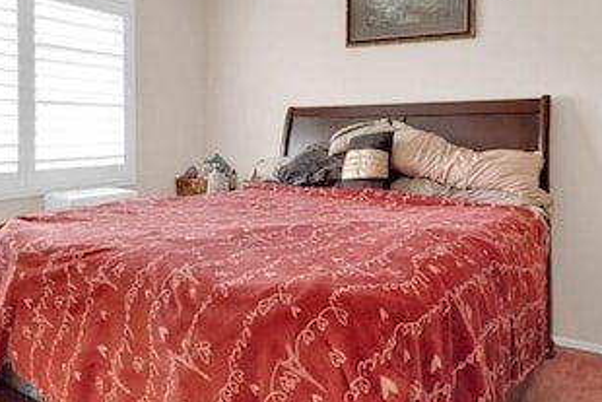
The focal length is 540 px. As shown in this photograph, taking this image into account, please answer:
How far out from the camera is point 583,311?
3.22 metres

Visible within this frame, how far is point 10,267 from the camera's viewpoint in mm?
1737

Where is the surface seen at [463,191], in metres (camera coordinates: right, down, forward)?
(0.83, -0.07, 2.87)

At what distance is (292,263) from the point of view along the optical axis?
145 centimetres

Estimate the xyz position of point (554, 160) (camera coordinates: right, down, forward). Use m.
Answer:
(1.44, -0.25, 3.18)

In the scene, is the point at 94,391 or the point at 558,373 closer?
the point at 94,391

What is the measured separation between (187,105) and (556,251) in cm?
286

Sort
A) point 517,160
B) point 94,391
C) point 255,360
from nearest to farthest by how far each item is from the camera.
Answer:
point 255,360, point 94,391, point 517,160

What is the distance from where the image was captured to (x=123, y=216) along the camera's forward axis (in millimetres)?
2194

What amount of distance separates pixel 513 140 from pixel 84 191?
2673 millimetres

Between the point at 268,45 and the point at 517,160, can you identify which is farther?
the point at 268,45

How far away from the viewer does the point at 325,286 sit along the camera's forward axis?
1205 millimetres

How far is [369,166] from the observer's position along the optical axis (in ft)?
9.82

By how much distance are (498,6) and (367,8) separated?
854 millimetres

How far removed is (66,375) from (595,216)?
9.15ft

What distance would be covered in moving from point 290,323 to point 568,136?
2575 millimetres

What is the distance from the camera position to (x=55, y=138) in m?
3.38

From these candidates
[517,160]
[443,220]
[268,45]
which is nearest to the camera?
[443,220]

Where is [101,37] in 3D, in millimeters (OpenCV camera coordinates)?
(-1396, -1147, 3592)

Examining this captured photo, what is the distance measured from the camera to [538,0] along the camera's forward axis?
10.2 feet

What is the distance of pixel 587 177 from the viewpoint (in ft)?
10.2

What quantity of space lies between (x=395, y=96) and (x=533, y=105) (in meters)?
0.87
